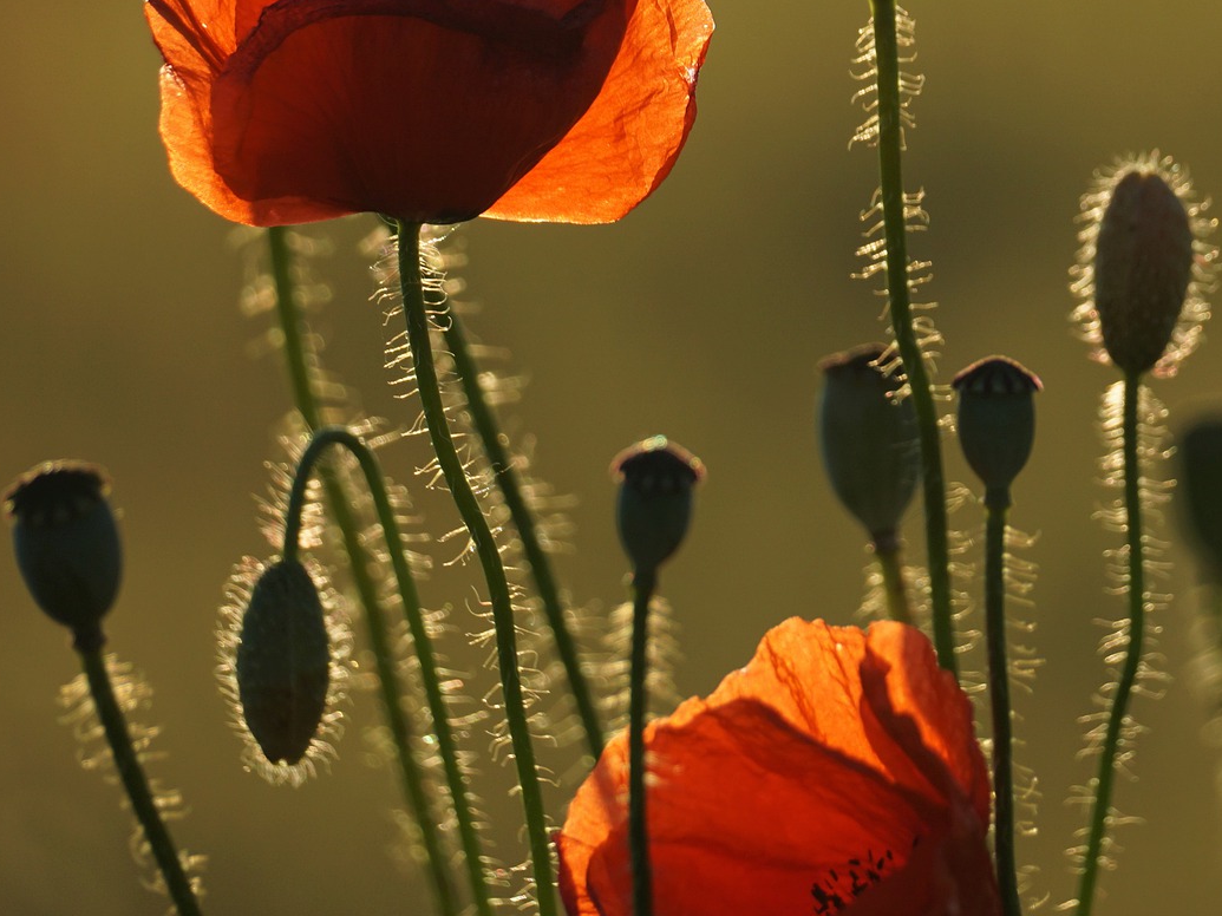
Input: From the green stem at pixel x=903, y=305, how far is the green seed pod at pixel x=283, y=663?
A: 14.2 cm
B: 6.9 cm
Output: B
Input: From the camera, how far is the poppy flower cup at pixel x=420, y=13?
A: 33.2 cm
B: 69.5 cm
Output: A
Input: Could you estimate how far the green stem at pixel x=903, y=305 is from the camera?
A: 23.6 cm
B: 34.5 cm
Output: B
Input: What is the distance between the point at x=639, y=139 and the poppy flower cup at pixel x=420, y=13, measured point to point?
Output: 3.0 cm
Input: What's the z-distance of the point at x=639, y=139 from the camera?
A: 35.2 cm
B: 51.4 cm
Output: A
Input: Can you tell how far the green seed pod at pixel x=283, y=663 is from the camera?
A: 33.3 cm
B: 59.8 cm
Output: A
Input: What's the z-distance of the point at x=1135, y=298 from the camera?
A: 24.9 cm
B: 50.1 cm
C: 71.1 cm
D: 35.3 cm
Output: D
